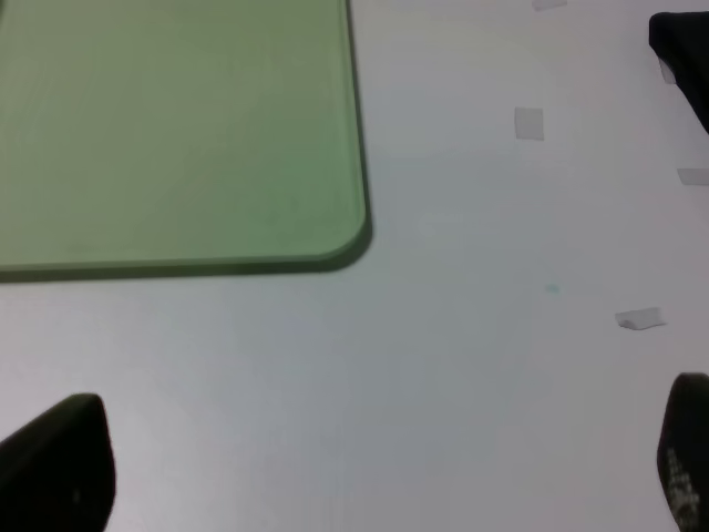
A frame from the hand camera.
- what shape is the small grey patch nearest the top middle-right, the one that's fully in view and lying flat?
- it's roughly square.
- The tray at (167, 123) and the point at (681, 50): distance? In cm, please. Answer in JSON.
- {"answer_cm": 37.0}
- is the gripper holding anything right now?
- no, the gripper isn't holding anything.
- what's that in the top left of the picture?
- it's a flat green board or tray with a rounded corner.
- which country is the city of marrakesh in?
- marrakesh is in morocco.
